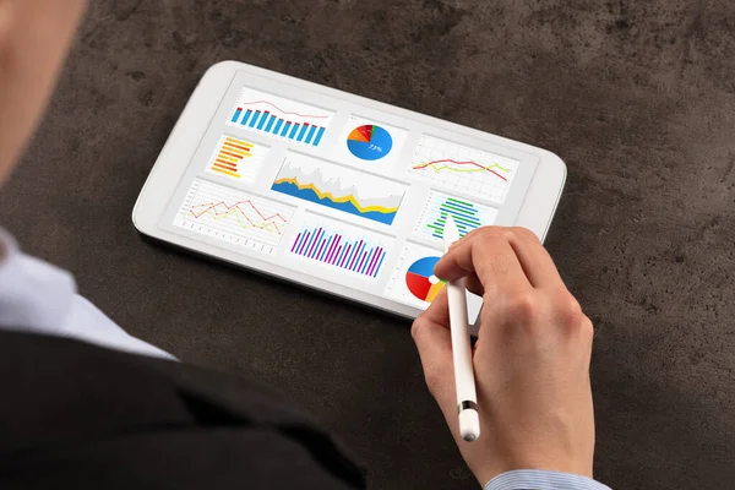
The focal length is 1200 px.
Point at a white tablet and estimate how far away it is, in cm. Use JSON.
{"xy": [335, 186], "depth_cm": 78.1}
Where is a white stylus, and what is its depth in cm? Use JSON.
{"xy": [461, 347], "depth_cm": 65.9}
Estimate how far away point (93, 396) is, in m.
0.451
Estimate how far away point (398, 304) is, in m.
0.743
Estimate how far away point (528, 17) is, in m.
0.853
